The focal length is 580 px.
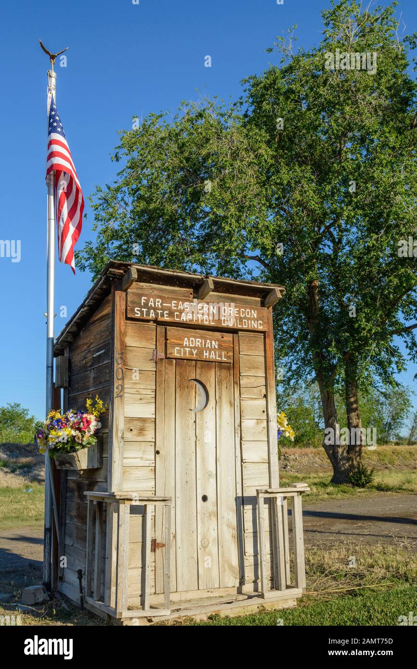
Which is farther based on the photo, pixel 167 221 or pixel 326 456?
pixel 326 456

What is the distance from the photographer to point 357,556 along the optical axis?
31.6ft

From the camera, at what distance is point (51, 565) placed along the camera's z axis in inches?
325

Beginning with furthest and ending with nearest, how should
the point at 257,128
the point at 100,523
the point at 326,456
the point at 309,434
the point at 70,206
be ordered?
the point at 309,434
the point at 326,456
the point at 257,128
the point at 70,206
the point at 100,523

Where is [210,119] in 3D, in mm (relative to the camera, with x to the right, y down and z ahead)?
(83, -8277, 22094)

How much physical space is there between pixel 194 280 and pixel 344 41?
18.9 metres

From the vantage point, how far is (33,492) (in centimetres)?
2650

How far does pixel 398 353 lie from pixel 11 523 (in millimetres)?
14710

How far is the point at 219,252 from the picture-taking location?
20.7m

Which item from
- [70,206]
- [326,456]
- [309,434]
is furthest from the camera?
[309,434]

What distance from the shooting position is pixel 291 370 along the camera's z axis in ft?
77.7

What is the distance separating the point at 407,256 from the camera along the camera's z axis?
19.4 metres

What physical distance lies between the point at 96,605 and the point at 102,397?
2412 millimetres

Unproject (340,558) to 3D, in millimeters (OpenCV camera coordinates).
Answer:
(2193, 3732, 9578)

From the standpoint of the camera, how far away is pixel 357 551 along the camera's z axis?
10.1 meters

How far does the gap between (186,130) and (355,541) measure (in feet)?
55.2

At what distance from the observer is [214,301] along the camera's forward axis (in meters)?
7.85

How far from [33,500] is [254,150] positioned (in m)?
16.1

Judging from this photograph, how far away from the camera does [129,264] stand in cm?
709

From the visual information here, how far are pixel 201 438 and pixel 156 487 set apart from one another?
88cm

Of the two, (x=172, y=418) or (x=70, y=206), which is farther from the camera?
(x=70, y=206)

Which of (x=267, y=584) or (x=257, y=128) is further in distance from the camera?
(x=257, y=128)
